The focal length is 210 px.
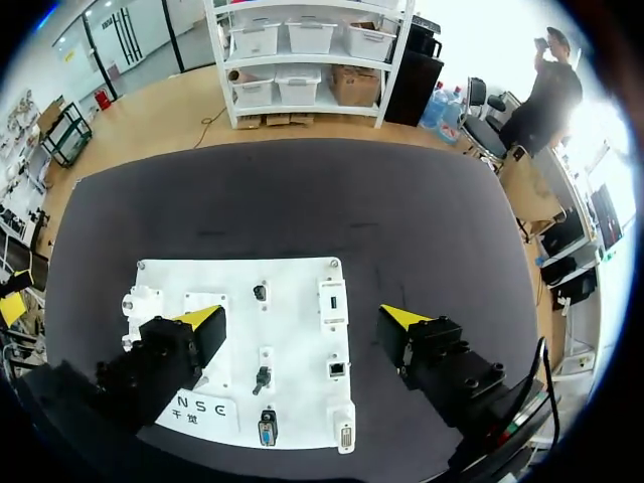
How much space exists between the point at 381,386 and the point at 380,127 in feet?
5.28

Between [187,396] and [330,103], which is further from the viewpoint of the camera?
[330,103]

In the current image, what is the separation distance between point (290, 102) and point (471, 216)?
4.297 feet

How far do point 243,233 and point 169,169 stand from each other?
0.22 meters

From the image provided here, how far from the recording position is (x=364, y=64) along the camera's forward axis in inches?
36.81

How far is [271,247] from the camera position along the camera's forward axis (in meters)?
0.28

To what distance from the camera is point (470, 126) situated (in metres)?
0.70

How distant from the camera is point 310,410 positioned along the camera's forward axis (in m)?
0.19

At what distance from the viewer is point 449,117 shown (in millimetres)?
1152

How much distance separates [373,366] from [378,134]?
149.9 cm

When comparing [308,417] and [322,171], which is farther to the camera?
[322,171]

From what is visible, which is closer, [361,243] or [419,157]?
[361,243]

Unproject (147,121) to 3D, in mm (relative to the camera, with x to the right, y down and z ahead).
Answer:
(-1602, -1124, 1405)

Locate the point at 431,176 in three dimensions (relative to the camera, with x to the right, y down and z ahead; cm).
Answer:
(22.8, -11.1, 34.6)

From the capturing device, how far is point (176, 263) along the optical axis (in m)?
0.25

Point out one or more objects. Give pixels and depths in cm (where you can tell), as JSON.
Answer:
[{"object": "sockets", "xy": [335, 369], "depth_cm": 19.4}, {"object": "plugs", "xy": [267, 428]}, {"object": "board", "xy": [231, 277], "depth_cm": 24.8}]

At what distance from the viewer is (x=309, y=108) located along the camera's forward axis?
49.34 inches

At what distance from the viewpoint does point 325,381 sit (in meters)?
0.20
